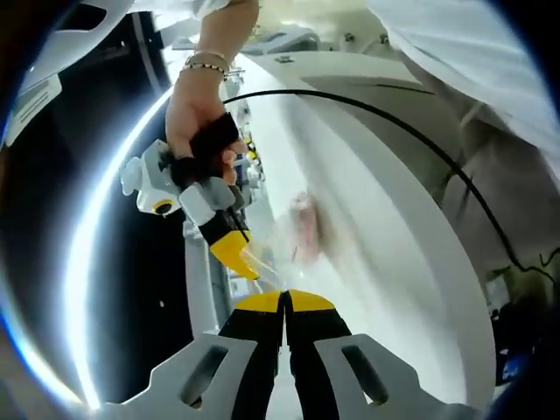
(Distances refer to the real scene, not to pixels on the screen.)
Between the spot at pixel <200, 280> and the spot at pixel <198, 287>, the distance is 5.9in.
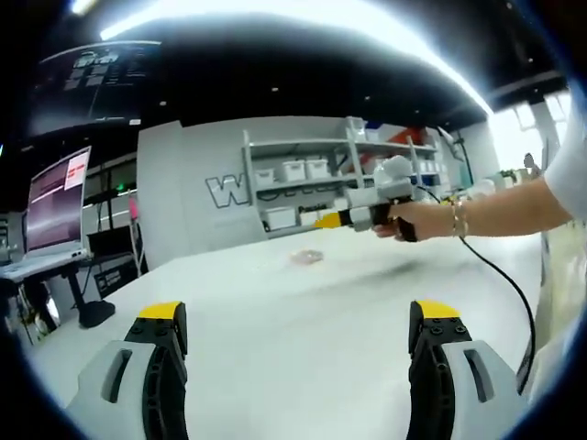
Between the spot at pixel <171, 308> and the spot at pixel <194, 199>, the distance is 125.2in.
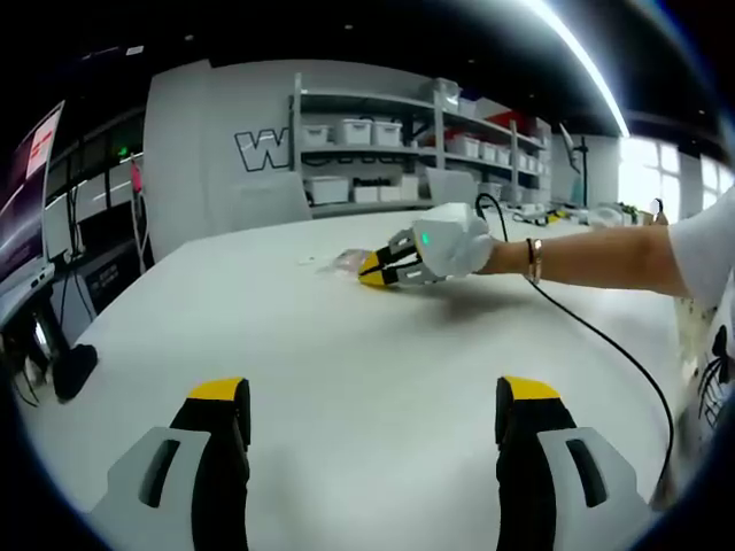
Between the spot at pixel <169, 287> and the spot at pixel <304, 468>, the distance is 18.8in.
